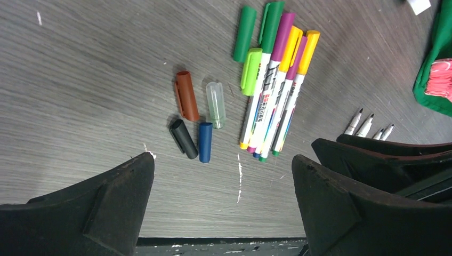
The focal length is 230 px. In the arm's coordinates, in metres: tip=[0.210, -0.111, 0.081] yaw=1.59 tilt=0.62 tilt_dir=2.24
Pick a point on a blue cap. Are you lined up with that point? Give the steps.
Blue cap: at (206, 126)
Spot straight below the gripper: (188, 120)
Gap right in the image ~ 0.015 m
Gap up in the image ~ -0.009 m
Image right, in the arm's axes = (cos(yaw), sin(yaw)) = (cos(1.59), sin(1.59)) = (-0.019, 1.000)
Image up, in the arm's axes = (-sin(yaw), cos(yaw)) = (-1.000, -0.019)
Move = gap right * image right + gap up * image up = 0.015 * (-0.019, 1.000) + (-0.009) * (-1.000, -0.019) = (0.009, 0.015) m
New position = tip + move = (0.210, -0.111) + (0.009, 0.015) = (0.219, -0.096) m
Length of the move = sqrt(0.009**2 + 0.015**2) = 0.017 m
Lined up (within 0.02 m)? 0.017 < 0.02, so yes
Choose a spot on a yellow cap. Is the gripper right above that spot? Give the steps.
Yellow cap: at (313, 34)
Spot straight below the gripper: (188, 120)
Gap right in the image ~ 0.125 m
Gap up in the image ~ 0.062 m
Image right, in the arm's axes = (cos(yaw), sin(yaw)) = (cos(1.59), sin(1.59)) = (-0.019, 1.000)
Image up, in the arm's axes = (-sin(yaw), cos(yaw)) = (-1.000, -0.019)
Move = gap right * image right + gap up * image up = 0.125 * (-0.019, 1.000) + 0.062 * (-1.000, -0.019) = (-0.064, 0.124) m
New position = tip + move = (0.210, -0.111) + (-0.064, 0.124) = (0.146, 0.013) m
Length of the move = sqrt((-0.064)**2 + 0.124**2) = 0.140 m
Lined up (within 0.02 m)? 0.140 >= 0.02, so no
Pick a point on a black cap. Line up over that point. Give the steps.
Black cap: at (178, 129)
Spot straight below the gripper: (188, 120)
Gap right in the image ~ -0.010 m
Gap up in the image ~ -0.007 m
Image right, in the arm's axes = (cos(yaw), sin(yaw)) = (cos(1.59), sin(1.59)) = (-0.019, 1.000)
Image up, in the arm's axes = (-sin(yaw), cos(yaw)) = (-1.000, -0.019)
Move = gap right * image right + gap up * image up = -0.010 * (-0.019, 1.000) + (-0.007) * (-1.000, -0.019) = (0.007, -0.010) m
New position = tip + move = (0.210, -0.111) + (0.007, -0.010) = (0.217, -0.121) m
Length of the move = sqrt(0.007**2 + (-0.010)**2) = 0.012 m
Already lined up (within 0.02 m)? 0.012 < 0.02, so yes
